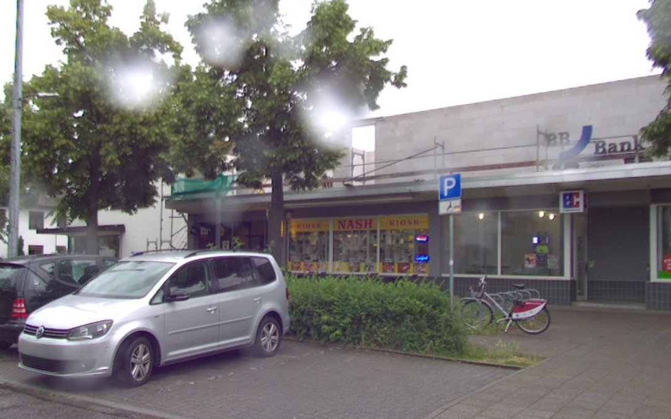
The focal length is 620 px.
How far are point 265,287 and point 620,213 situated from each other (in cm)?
1455

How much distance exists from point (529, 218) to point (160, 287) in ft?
60.8

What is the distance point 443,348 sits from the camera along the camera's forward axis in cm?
1004

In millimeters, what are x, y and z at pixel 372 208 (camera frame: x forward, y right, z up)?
(23030, 1279, 31)

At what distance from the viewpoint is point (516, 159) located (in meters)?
20.2

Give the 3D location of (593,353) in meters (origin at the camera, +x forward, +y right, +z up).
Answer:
(10.42, 4.03, -2.22)

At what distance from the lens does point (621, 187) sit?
1858 cm

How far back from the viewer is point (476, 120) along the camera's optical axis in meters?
20.9

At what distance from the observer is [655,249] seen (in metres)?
18.5

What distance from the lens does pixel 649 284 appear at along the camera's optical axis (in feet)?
60.3

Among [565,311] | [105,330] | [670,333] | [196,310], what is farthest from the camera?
[565,311]

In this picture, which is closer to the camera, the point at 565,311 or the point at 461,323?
the point at 461,323

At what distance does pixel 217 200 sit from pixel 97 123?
5562 millimetres

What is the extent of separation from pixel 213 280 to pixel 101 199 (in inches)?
606

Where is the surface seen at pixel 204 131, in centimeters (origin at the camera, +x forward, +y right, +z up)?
(1592, -340, 195)

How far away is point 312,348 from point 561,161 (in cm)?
1079

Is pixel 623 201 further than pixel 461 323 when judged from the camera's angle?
Yes

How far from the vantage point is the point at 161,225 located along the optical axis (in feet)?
112

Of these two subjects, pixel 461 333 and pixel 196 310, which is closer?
pixel 196 310

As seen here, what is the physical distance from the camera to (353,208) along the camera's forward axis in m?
23.5

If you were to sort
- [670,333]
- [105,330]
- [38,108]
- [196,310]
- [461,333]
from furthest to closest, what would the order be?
1. [38,108]
2. [670,333]
3. [461,333]
4. [196,310]
5. [105,330]

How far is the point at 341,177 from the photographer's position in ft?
76.9

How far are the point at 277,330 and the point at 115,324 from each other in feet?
10.6
